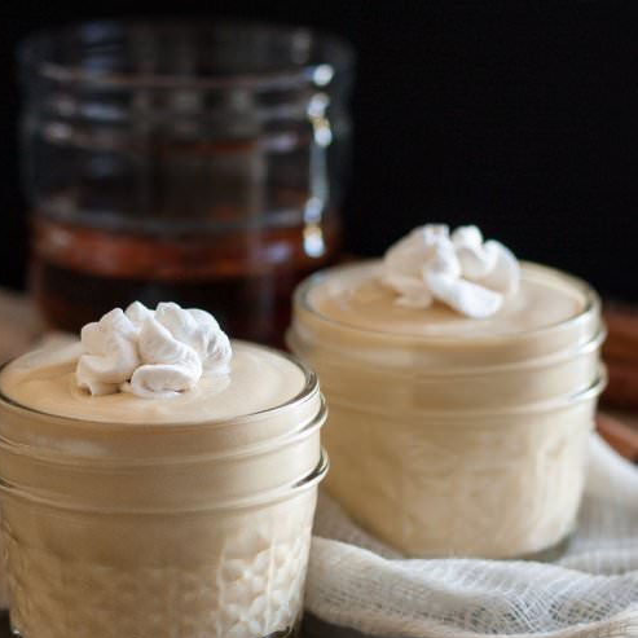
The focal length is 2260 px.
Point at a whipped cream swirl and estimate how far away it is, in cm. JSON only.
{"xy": [152, 351], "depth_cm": 45.0}
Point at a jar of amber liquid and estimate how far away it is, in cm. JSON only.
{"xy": [181, 167], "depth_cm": 63.6}
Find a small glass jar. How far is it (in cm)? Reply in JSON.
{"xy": [155, 541], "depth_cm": 44.5}
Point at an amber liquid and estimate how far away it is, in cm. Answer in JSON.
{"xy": [176, 272], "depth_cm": 61.5}
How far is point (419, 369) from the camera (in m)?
0.493
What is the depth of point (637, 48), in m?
0.676
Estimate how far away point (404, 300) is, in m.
0.509
